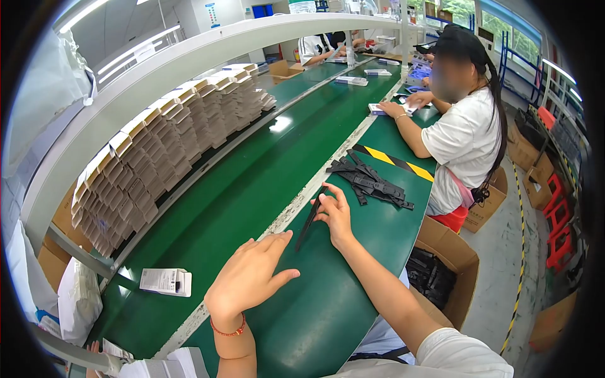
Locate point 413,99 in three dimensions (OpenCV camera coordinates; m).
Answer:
(0.538, -0.440, 0.701)

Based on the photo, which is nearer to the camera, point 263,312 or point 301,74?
point 263,312

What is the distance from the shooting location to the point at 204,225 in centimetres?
58.1

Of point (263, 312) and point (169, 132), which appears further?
point (169, 132)

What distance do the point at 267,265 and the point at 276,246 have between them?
34 mm

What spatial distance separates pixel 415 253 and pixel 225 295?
102.9 cm

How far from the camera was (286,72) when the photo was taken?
104.15 inches

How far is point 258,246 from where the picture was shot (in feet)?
0.82

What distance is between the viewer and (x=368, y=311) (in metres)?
0.32

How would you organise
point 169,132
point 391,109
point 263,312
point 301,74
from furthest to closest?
point 301,74 → point 391,109 → point 169,132 → point 263,312

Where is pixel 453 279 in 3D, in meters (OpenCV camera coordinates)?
(0.829, 0.455, 0.702)

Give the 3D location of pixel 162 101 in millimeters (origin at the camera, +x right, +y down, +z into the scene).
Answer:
(-546, -377, 575)

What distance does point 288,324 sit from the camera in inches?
13.02

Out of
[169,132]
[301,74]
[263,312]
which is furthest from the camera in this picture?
[301,74]

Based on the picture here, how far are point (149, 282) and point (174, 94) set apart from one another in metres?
0.68

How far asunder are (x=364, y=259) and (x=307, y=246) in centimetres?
13.7

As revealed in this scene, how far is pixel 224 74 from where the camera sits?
0.68 metres

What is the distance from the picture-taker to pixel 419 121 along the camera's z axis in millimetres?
734

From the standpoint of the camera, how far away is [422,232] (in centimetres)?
83.3

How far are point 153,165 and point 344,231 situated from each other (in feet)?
2.24

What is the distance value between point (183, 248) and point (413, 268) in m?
1.08

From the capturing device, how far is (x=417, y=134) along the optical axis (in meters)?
0.54
